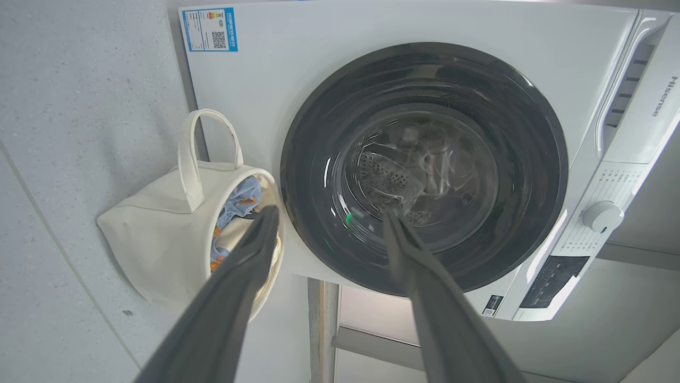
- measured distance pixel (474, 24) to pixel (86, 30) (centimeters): 54
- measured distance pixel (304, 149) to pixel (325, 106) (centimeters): 9
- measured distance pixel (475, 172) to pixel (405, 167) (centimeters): 13
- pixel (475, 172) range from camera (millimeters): 466
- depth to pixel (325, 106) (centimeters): 43
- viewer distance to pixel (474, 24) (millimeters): 353
